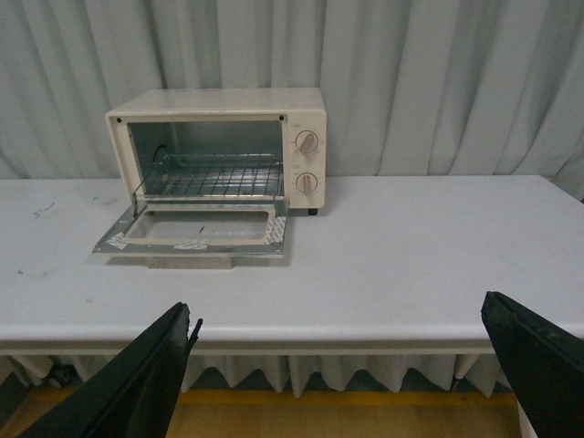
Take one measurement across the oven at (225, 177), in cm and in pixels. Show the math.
Physical size ≈ 36.1 cm
Endpoints: (122, 177), (324, 177)
Apparent size = 324 - 122 = 202 px
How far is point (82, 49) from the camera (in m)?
0.673
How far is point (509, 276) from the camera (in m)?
0.517
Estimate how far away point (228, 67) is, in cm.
67.1
